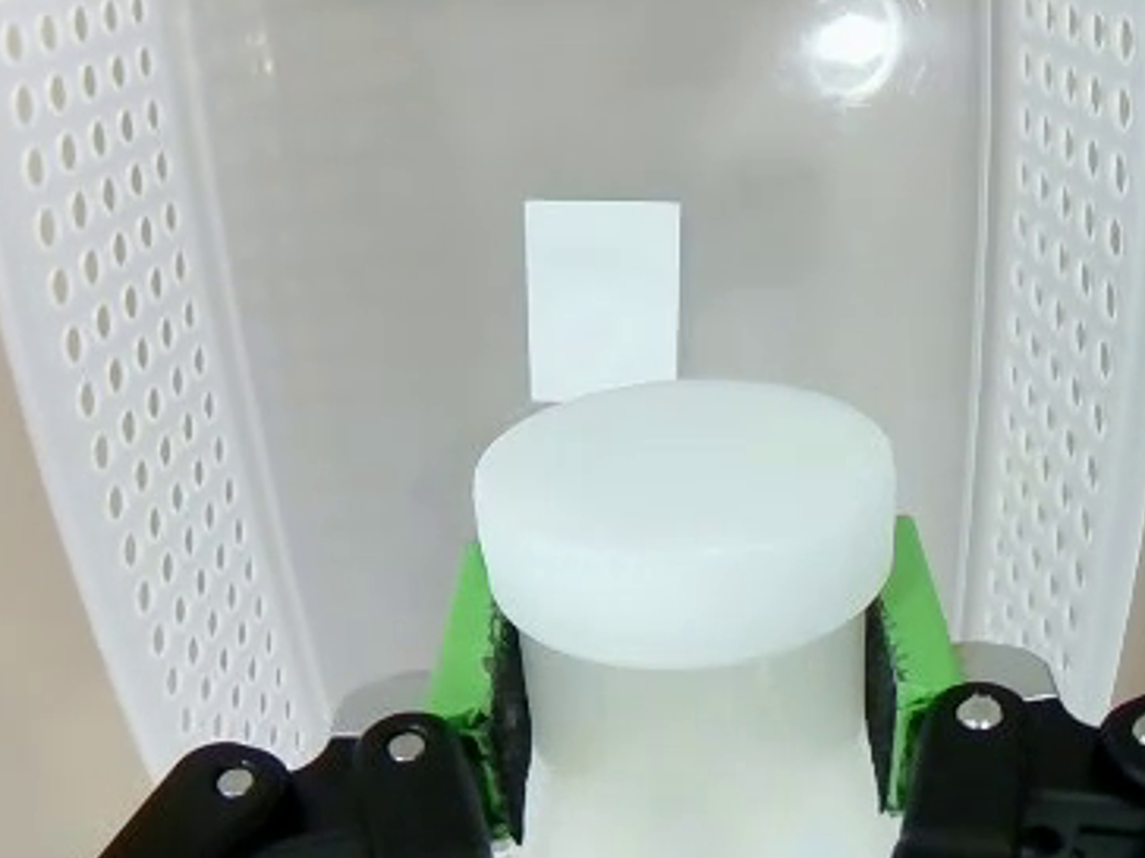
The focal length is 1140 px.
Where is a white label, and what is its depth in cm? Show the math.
Location: (599, 253)
Edge pixels: (530, 301), (677, 301)
Span in the image = 677 - 530 = 147 px
Real span ~ 3.4 cm
Distance = focal length * real span / span in the image = 1140 * 3.4 / 147 = 26.4 cm
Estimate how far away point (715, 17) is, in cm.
23.7
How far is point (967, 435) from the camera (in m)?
0.27
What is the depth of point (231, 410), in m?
0.27
